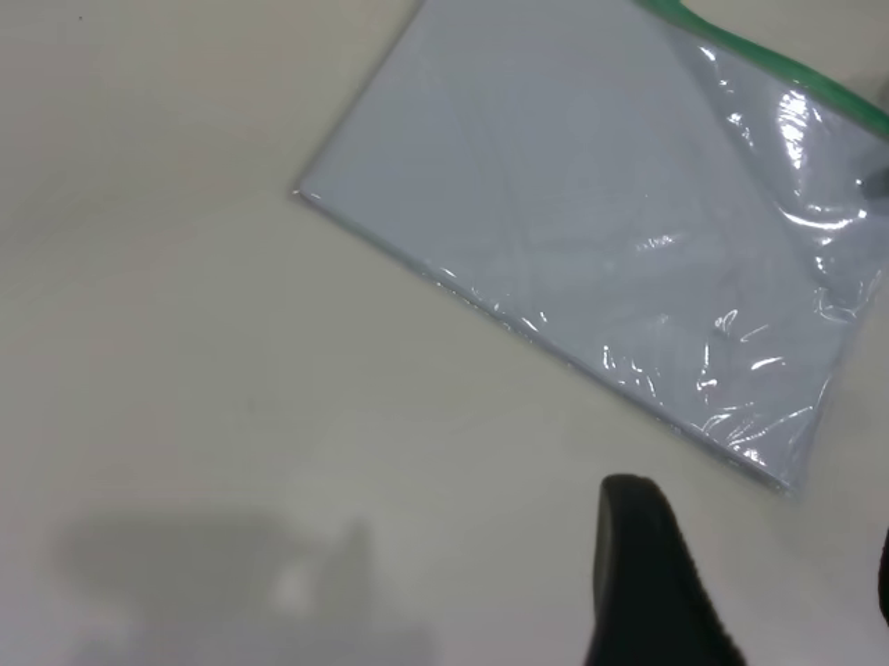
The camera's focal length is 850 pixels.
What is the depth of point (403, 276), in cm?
46.3
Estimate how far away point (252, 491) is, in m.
0.420
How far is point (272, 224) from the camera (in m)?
0.454
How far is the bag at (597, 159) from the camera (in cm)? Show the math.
Physical size ≈ 31.4 cm
Edges: (399, 39), (856, 317)
Size in the image = √((856 − 399)² + (317 − 39)²) = 535 px
Distance from the camera = focal length × physical size / size in the image = 850 × 31.4 / 535 = 49.9 cm
